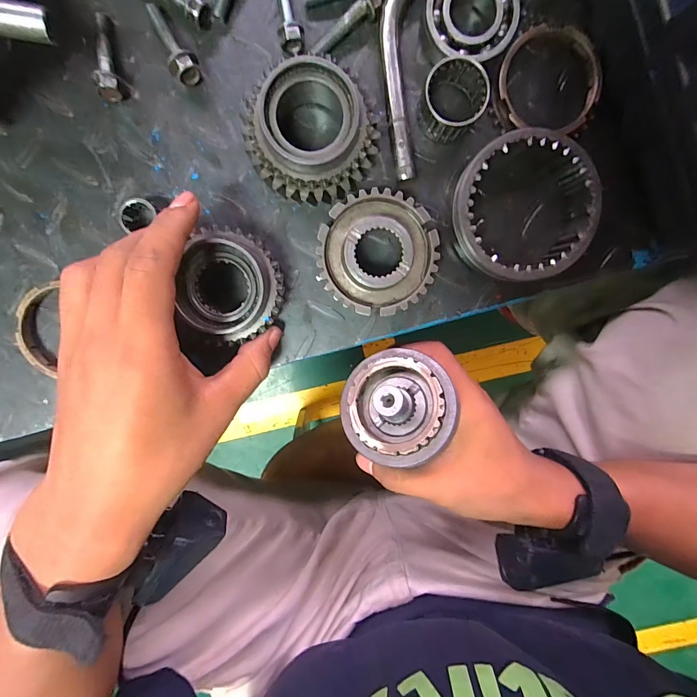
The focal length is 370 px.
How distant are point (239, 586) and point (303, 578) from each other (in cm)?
6.4

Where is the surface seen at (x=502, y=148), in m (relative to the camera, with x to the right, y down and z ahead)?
(0.084, -0.109, 0.203)

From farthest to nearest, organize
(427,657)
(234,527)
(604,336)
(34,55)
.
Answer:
(234,527) > (604,336) > (427,657) > (34,55)

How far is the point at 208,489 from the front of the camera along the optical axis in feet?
1.123

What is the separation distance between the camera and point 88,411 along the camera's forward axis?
159mm

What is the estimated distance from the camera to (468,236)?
0.210 metres

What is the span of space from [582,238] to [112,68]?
10.97 inches

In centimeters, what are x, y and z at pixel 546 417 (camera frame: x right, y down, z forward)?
(17.3, 6.0, 32.5)

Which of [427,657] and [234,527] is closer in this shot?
[427,657]

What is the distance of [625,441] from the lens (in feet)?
0.897

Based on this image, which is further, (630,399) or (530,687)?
(630,399)

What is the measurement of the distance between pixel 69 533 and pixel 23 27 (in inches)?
8.89

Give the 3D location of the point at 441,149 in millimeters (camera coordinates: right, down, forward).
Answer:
(56, -121, 225)

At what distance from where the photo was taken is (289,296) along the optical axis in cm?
23.1

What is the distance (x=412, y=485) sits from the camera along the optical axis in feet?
0.740

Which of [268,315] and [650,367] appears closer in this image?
[268,315]

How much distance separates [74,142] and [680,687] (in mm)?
470

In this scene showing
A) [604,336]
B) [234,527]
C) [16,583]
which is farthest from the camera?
[234,527]

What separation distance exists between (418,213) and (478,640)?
29.5 centimetres

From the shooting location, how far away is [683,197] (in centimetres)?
19.8

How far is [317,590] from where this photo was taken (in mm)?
379

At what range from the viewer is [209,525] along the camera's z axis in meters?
0.215

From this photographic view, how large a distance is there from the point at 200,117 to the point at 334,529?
1.275 feet
